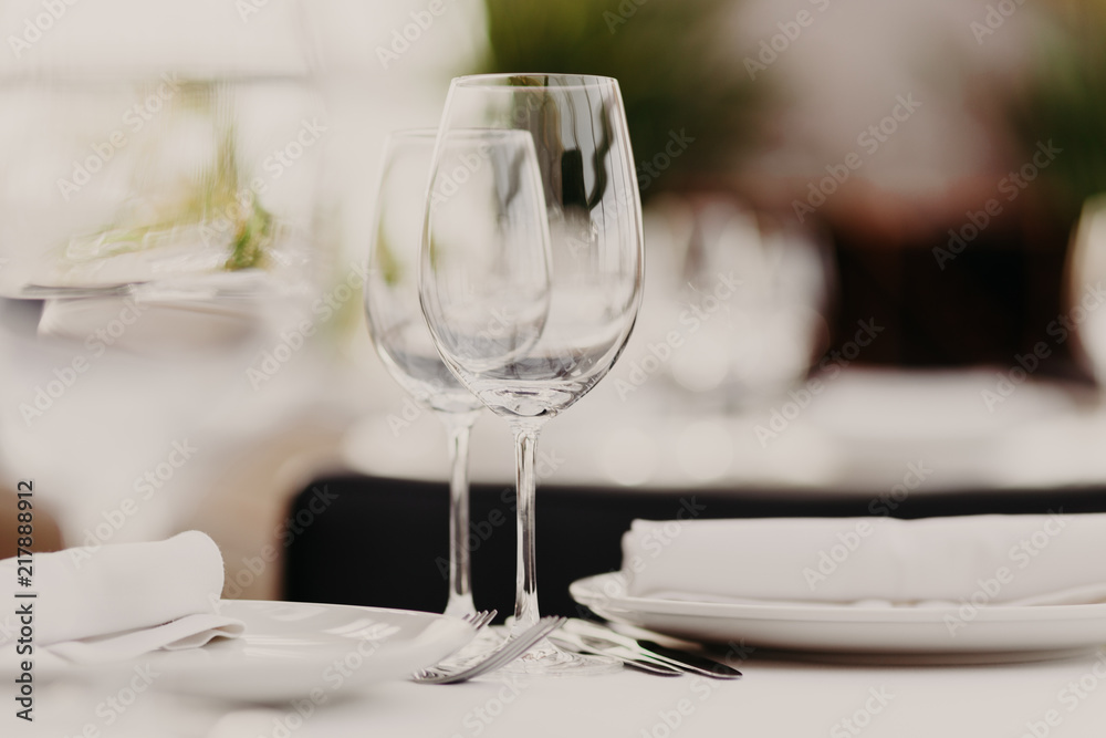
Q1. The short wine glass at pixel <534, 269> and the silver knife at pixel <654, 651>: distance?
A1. roughly 15.6 centimetres

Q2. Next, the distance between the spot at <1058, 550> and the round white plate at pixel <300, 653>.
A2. roughly 30.8 centimetres

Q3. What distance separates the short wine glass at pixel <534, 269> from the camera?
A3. roughly 69.2 centimetres

